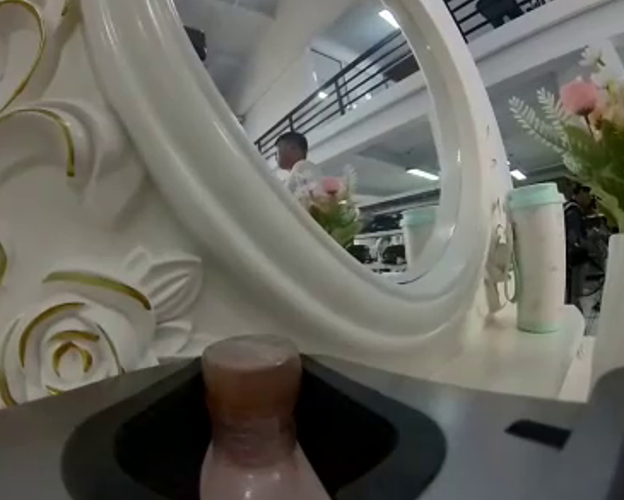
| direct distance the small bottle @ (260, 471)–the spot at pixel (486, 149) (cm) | 47.4 |
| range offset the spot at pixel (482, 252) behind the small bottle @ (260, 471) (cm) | 22.5 |
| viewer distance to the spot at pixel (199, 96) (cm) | 9.5 |
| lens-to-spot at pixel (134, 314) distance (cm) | 8.2 |
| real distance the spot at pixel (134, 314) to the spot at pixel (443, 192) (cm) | 39.6 |
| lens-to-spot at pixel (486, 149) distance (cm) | 36.8 |
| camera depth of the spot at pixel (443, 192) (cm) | 36.3 |
